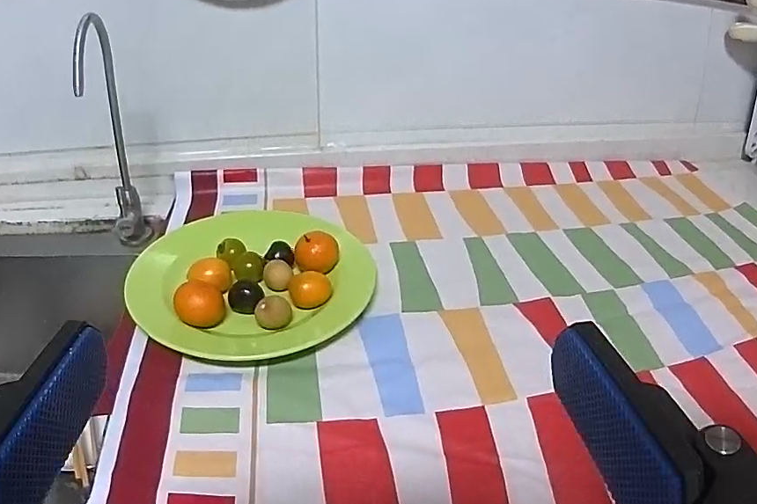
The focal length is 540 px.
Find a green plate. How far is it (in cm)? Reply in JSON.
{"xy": [151, 282], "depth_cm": 45.6}
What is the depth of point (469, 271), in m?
0.492
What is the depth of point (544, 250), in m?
0.517
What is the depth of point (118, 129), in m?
0.533
